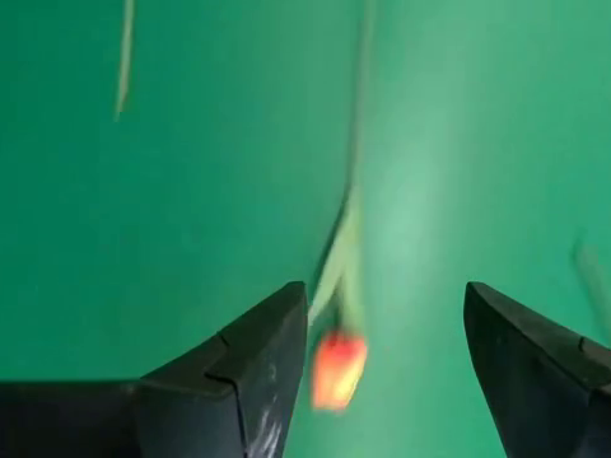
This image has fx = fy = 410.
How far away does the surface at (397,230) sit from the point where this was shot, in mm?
305
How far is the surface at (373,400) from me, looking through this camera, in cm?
30.3
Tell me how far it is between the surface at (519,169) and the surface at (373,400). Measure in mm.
210
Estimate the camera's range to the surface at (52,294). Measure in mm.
303
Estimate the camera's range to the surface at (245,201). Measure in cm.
30.4
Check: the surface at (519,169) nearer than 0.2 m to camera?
nope
